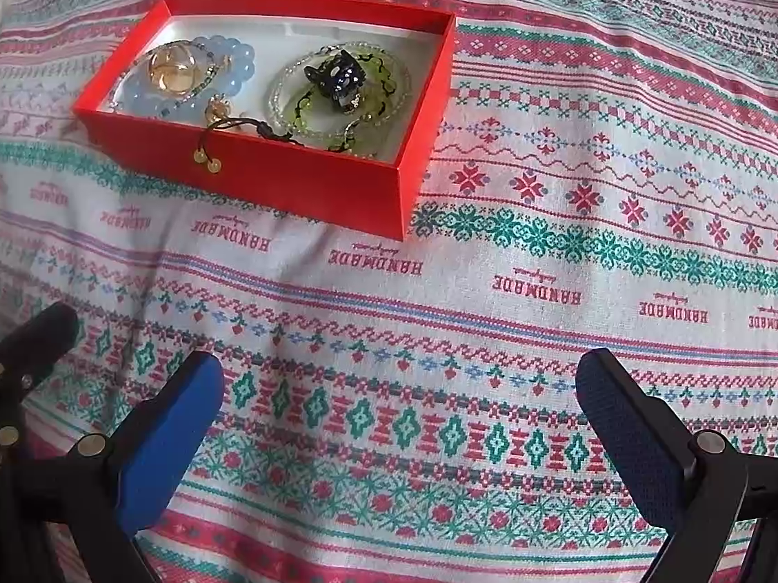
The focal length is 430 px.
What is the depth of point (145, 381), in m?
0.160
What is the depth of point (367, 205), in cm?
16.7
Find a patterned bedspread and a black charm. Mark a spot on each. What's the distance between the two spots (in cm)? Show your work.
Patterned bedspread: at (683, 166), depth ≈ 20.0 cm
Black charm: at (338, 78), depth ≈ 16.8 cm
Offset across the image ≈ 18.8 cm
Depth offset = 20.0 - 16.8 = 3.2 cm
Straight-line distance = √(offset across the image² + depth offset²) = √(18.8² + 3.2²) = 19.1 cm
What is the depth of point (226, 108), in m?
0.179
